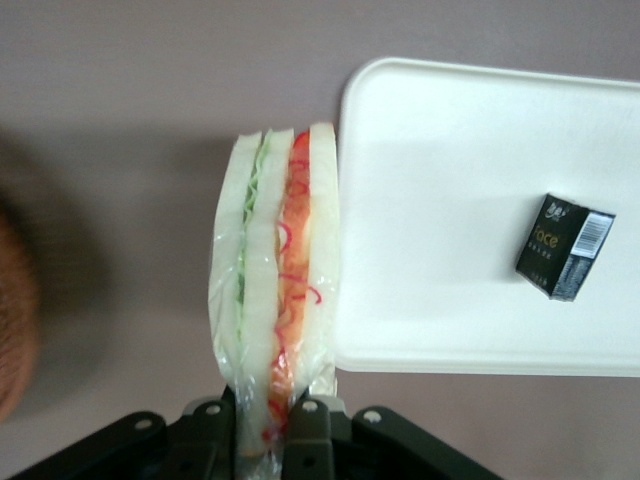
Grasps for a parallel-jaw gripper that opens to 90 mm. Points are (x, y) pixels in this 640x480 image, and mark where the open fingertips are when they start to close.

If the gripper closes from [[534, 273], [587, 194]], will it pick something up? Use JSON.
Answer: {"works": false, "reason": "finger_hits_object"}

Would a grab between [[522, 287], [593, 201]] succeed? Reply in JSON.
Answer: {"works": true}

